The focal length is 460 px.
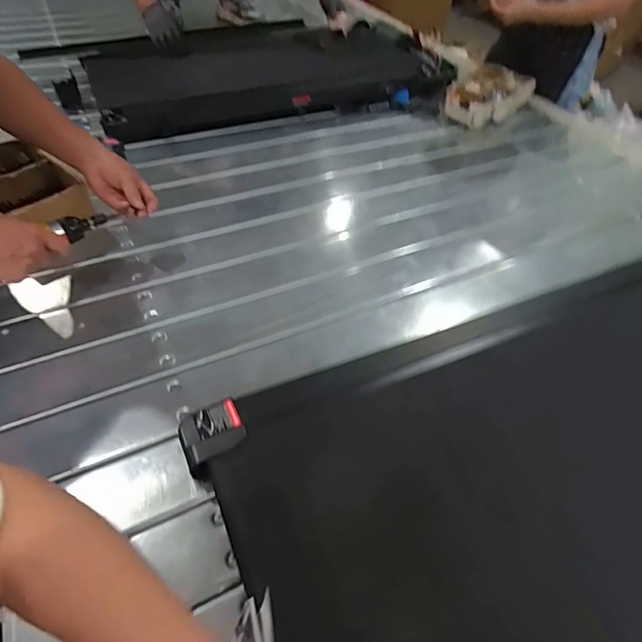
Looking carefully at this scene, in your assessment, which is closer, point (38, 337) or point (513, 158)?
point (38, 337)

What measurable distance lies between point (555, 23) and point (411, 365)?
1.349 meters

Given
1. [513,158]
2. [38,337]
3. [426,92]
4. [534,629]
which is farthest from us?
[426,92]

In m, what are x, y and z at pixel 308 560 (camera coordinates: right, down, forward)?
(-0.013, 0.264, 0.502)

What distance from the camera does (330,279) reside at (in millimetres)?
852

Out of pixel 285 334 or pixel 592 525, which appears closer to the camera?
pixel 592 525

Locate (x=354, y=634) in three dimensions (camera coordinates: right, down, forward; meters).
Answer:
(0.035, 0.331, 0.481)

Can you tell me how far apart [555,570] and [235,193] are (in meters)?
0.908

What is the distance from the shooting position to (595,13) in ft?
4.430

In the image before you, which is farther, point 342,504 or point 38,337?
point 38,337

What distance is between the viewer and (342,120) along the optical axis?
1.330 meters

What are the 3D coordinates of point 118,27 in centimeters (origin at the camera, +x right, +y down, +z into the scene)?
(-70.7, -102.2, 158.6)

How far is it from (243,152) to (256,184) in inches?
5.96

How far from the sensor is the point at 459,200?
1.109 metres

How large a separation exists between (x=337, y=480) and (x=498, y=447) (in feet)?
0.615

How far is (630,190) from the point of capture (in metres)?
1.080

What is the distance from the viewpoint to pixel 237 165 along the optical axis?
3.673 ft

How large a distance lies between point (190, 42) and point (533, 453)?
1489 millimetres

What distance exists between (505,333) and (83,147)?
0.719 m

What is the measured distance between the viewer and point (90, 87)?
144.5 centimetres

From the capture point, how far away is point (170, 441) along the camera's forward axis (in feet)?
1.966

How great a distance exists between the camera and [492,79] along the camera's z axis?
1.474 m

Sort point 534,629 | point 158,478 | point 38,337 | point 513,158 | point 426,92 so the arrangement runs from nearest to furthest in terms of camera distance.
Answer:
point 534,629 < point 158,478 < point 38,337 < point 513,158 < point 426,92
